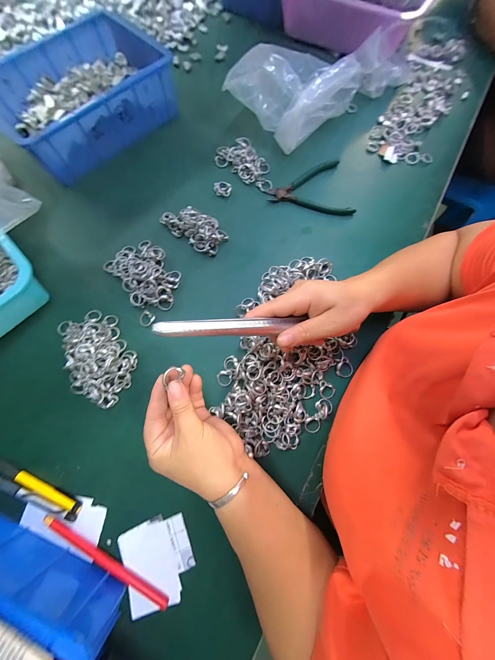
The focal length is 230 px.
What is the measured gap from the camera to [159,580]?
9.96 inches

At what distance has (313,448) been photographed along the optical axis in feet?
0.95

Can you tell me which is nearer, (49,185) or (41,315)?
(41,315)

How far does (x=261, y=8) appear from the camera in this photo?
50.9 centimetres

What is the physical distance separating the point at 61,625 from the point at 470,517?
0.32 metres

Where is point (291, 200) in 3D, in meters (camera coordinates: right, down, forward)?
(0.077, -0.225, 0.393)

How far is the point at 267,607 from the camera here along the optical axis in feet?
0.65

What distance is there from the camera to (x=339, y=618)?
16.7 centimetres

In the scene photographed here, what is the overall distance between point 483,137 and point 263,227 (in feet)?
1.88

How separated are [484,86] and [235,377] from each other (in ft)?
2.33

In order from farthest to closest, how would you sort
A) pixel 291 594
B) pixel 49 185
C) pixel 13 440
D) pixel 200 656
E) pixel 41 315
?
1. pixel 49 185
2. pixel 41 315
3. pixel 13 440
4. pixel 200 656
5. pixel 291 594

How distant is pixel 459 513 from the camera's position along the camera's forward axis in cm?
13.4

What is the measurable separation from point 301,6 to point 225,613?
982 mm

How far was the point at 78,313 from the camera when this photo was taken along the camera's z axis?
34.2 cm

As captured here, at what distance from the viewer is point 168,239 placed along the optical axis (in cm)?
38.5

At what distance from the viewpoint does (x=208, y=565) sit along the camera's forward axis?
0.26 m

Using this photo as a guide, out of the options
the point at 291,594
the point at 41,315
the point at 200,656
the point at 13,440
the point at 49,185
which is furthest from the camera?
the point at 49,185

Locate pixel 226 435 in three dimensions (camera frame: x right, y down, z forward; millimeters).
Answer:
(-21, 106, 227)

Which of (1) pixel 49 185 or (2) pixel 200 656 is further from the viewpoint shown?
(1) pixel 49 185

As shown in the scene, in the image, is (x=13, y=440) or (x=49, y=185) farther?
(x=49, y=185)

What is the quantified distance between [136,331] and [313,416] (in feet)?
0.91

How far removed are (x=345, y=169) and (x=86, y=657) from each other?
667 millimetres

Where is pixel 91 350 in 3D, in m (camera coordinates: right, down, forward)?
(-0.203, 0.027, 0.294)
